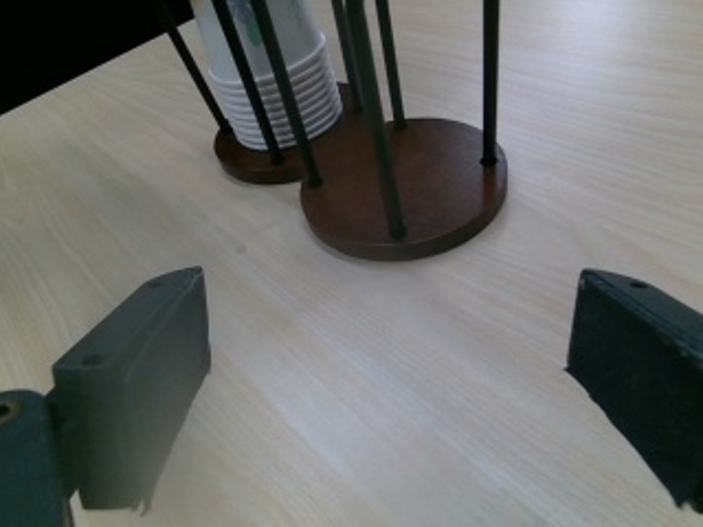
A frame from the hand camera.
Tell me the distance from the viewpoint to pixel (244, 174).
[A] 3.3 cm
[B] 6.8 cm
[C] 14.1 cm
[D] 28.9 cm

D

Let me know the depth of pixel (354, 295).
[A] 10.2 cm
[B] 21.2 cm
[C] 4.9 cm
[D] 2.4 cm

B

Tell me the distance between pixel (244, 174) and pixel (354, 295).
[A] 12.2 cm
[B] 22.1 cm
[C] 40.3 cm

A

